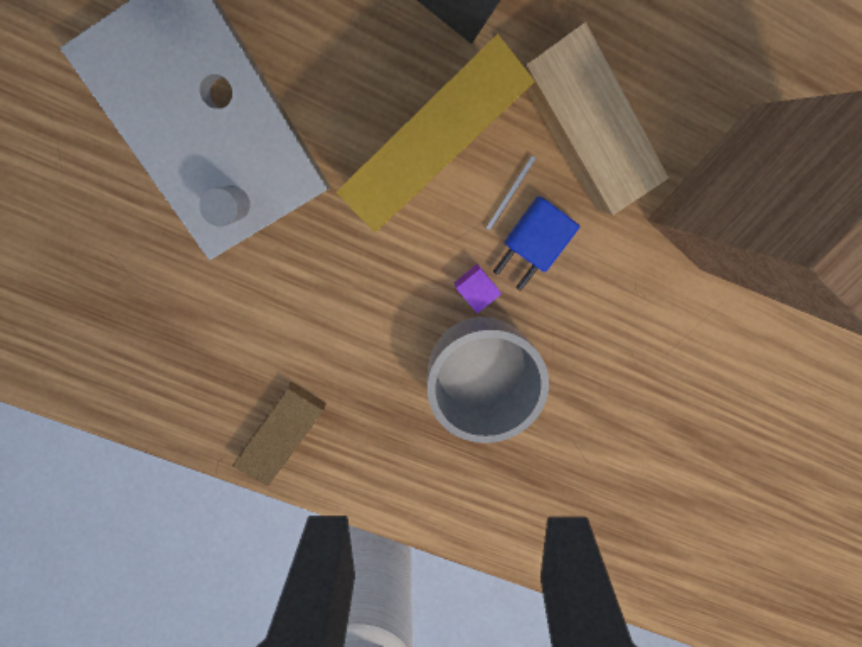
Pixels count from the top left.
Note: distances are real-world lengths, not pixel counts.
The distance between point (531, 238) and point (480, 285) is 4 centimeters.
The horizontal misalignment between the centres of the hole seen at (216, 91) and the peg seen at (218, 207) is 6 centimeters.
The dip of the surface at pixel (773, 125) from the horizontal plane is 90°.
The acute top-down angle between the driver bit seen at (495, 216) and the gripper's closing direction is 58°.
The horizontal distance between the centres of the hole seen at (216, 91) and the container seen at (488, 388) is 24 centimeters.
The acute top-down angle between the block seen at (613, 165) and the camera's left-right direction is 55°.
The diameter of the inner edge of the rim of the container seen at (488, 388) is 7 centimeters.
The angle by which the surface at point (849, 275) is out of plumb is 90°.
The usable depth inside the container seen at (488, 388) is 4 centimeters.
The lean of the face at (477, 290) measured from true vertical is 90°.
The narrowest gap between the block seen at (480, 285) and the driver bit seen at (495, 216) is 2 centimeters.
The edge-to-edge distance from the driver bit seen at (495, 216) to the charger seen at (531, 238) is 1 centimeter.
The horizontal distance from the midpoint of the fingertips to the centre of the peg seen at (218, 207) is 13 centimeters.
